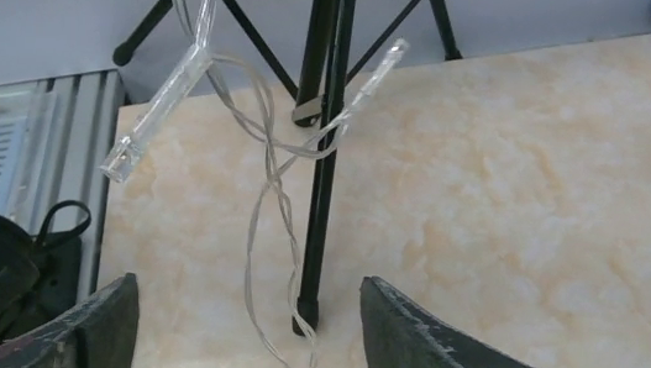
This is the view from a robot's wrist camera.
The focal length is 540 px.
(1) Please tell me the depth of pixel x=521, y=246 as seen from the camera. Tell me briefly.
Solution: The range from the camera to pixel x=521, y=246 is 42.2 cm.
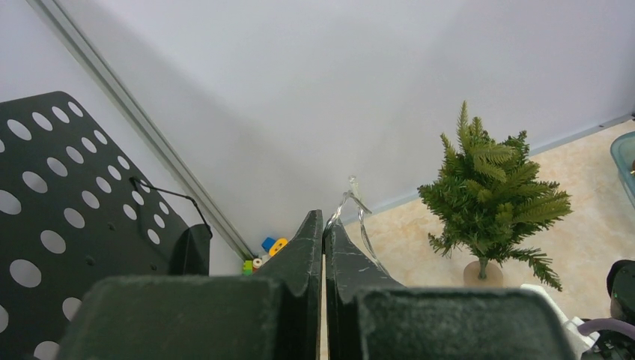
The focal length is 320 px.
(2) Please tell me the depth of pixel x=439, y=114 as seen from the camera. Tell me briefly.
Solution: The range from the camera to pixel x=439, y=114 is 81.7 cm.
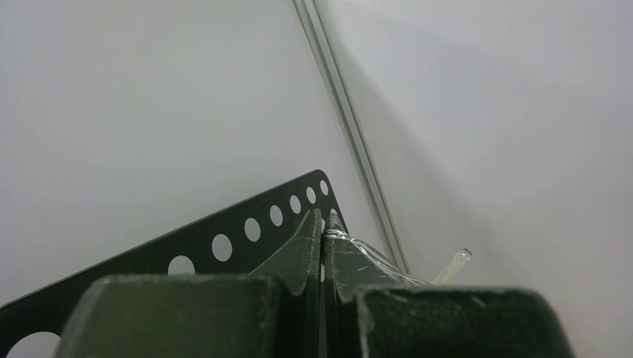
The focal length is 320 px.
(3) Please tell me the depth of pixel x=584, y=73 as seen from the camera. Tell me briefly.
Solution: The range from the camera to pixel x=584, y=73 is 45.3 cm.
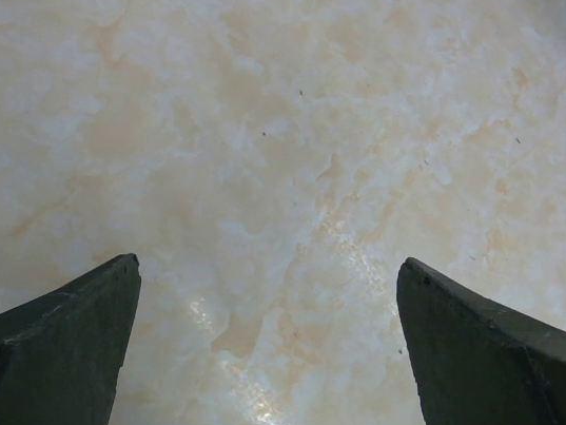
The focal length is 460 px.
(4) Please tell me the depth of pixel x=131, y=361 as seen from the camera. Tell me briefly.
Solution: The range from the camera to pixel x=131, y=361 is 30.7 cm.
